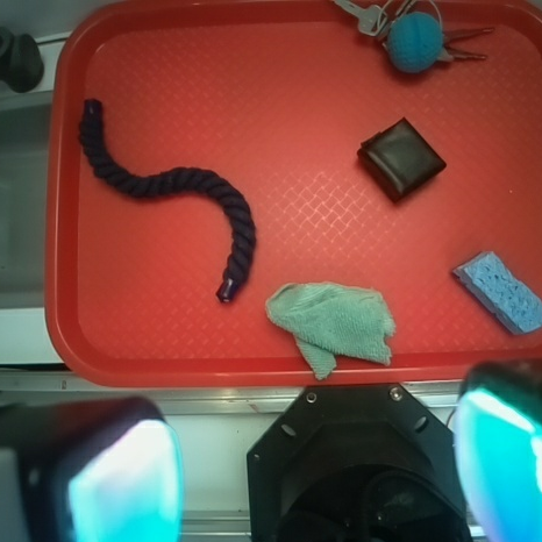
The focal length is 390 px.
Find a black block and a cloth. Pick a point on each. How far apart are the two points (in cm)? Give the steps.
Black block: pixel (400, 158), depth ≈ 26.5 cm
Cloth: pixel (332, 322), depth ≈ 25.4 cm
Offset in the image plane ≈ 12.3 cm
Depth offset = 26.5 - 25.4 = 1.1 cm
Straight-line distance = √(offset in the image plane² + depth offset²) = √(12.3² + 1.1²) = 12.3 cm
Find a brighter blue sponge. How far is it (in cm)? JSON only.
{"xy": [500, 292], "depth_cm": 26.6}
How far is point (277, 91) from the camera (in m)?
0.287
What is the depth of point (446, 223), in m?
0.286
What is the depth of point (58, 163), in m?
0.265
